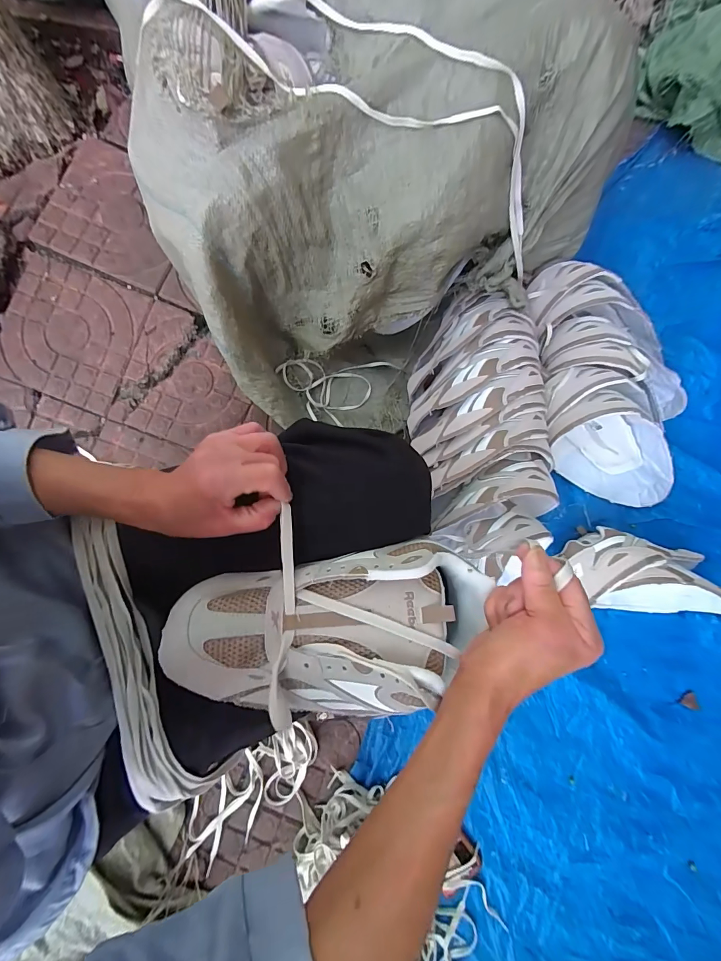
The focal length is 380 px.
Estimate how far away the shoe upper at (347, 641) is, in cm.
28.9
